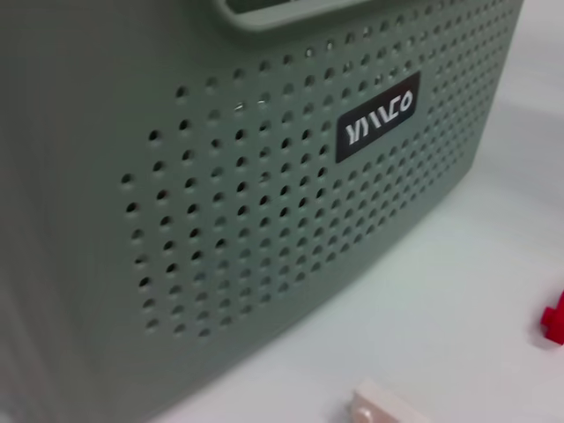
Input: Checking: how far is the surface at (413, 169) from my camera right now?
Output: around 27.7 centimetres
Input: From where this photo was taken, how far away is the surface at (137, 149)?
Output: around 14.9 centimetres
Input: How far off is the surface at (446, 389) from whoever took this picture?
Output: around 24.3 centimetres
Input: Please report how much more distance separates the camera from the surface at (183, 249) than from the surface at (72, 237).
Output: around 3.2 centimetres
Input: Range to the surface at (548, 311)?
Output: around 26.8 centimetres
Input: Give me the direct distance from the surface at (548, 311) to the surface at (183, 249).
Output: around 19.1 centimetres
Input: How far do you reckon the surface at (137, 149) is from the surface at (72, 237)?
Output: around 3.0 centimetres
